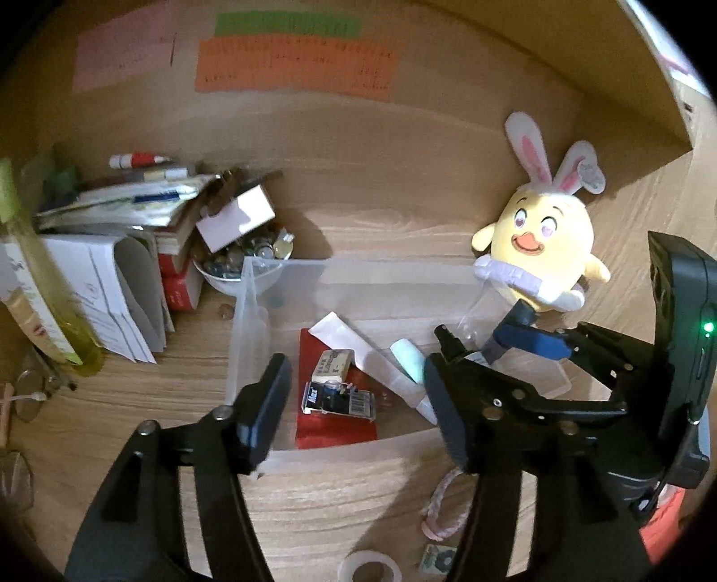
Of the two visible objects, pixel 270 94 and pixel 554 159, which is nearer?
pixel 270 94

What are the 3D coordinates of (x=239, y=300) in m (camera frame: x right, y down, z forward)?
(-0.085, 0.008, 0.184)

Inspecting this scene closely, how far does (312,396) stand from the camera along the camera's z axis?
0.598ft

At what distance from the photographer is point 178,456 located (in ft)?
0.20

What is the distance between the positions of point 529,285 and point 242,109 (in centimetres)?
37.6

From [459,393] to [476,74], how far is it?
13.83 inches

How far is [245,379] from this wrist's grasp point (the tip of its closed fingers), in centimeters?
8.2

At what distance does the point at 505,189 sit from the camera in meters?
0.36

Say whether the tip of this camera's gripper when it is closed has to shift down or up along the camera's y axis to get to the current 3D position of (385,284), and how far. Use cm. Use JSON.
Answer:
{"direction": "up", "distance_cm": 3.9}

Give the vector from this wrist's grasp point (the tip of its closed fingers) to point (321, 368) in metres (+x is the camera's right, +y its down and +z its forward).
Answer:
(-0.029, 0.027, 0.078)

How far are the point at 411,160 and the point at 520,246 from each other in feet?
0.58

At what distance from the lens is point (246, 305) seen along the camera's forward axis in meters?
0.19

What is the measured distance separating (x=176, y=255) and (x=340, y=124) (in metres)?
0.21

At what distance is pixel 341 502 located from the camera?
0.15m

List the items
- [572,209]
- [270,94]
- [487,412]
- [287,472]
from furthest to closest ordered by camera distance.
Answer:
[572,209], [270,94], [287,472], [487,412]

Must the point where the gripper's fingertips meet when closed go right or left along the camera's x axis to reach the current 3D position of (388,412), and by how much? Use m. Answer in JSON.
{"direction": "right", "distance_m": 0.026}

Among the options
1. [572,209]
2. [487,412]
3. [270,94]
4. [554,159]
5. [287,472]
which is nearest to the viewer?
[487,412]

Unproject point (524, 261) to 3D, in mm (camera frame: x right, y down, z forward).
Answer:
(211, -35, 302)

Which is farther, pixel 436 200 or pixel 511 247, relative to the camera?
pixel 436 200

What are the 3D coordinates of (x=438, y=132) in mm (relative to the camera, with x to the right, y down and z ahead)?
(99, -192, 287)

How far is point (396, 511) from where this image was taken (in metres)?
0.15

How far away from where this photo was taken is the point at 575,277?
27.8 centimetres

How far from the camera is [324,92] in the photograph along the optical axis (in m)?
0.23

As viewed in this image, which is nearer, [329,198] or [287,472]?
[287,472]

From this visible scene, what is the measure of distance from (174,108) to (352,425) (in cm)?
34.3

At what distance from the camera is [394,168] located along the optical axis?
31.1 centimetres
